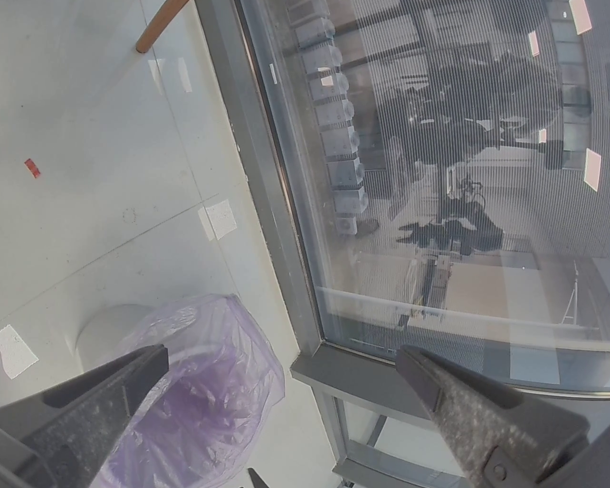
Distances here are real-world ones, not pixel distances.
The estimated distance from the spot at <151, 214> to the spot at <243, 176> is 26.7 cm.
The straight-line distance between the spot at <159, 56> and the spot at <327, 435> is 185.6 cm.
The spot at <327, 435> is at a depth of 129.7 cm.
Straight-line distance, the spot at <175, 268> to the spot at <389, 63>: 59.7 cm.
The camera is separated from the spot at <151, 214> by 40.1 cm.
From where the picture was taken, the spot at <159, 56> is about 36.1 cm away.
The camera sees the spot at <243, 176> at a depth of 60.3 cm.
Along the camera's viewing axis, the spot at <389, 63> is 41.2 cm out.
